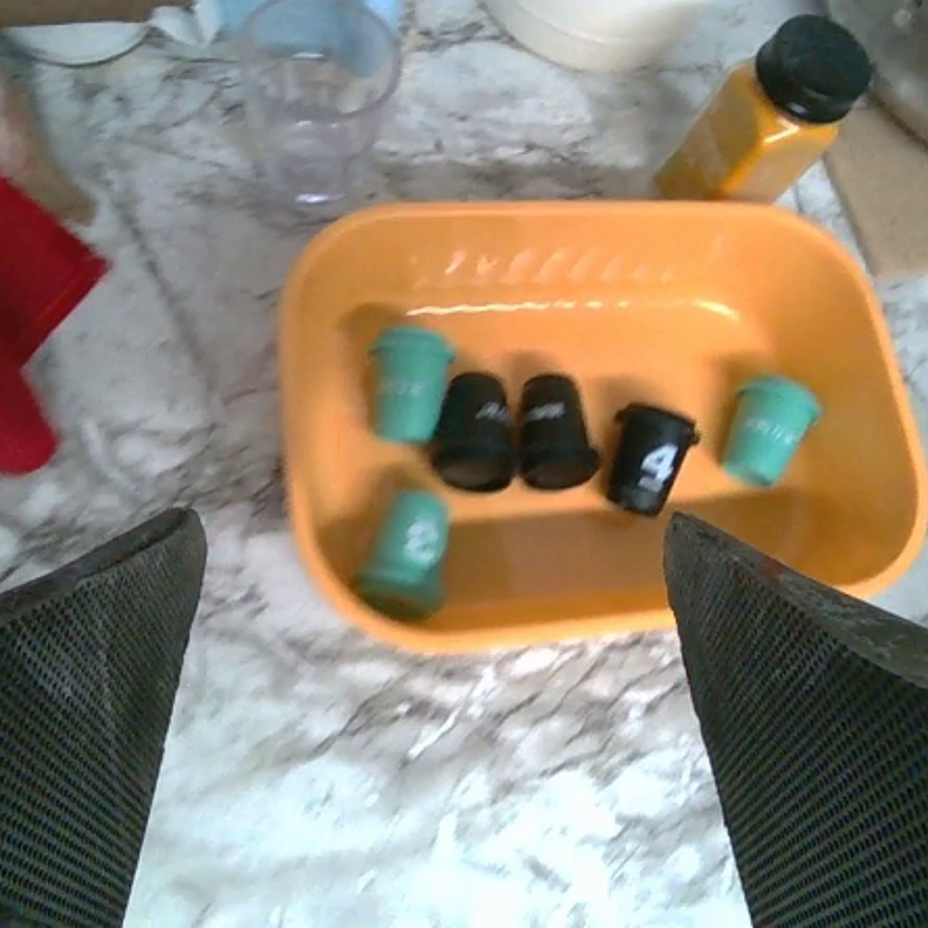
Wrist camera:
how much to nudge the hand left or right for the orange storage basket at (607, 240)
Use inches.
Right by 3.0 in
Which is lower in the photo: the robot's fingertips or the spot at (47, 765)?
The spot at (47, 765)
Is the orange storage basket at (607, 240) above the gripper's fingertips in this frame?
Yes
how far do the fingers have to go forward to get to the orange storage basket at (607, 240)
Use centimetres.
About 19.6 cm
